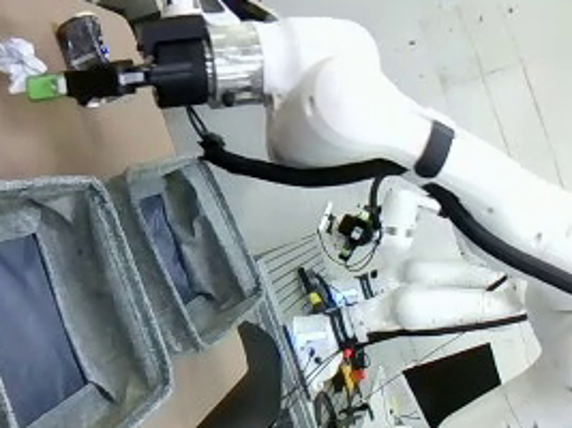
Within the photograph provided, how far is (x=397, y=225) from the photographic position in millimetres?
2154

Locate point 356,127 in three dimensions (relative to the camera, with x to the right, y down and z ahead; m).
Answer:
(0.065, -0.080, 0.711)

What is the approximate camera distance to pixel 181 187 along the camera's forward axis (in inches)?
41.58

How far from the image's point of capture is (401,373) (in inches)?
115.51

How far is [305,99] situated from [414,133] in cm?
10.9

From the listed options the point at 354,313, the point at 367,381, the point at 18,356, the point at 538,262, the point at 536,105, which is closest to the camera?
the point at 18,356

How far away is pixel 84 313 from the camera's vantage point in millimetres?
723

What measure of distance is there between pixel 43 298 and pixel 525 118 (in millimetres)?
3363

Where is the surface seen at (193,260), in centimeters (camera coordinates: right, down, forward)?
(-12.6, 6.3, 106.6)

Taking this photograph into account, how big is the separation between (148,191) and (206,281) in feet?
0.513

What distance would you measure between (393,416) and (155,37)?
245.0 centimetres

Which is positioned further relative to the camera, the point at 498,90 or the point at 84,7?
the point at 498,90

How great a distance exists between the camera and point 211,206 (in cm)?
106.4

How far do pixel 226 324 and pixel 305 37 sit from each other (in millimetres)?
374

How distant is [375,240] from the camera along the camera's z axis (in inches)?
83.74

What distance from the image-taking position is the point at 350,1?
3.799 metres

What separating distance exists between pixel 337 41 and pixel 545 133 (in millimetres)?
3161

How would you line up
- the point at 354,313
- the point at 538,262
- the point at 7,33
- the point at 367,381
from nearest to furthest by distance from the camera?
the point at 538,262 → the point at 7,33 → the point at 354,313 → the point at 367,381

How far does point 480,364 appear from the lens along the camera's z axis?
2903mm

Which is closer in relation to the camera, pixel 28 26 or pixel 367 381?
pixel 28 26

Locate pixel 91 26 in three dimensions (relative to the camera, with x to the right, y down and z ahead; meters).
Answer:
(-0.235, -0.237, 0.928)

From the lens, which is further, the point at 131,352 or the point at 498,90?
the point at 498,90

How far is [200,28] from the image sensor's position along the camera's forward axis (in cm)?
74.9
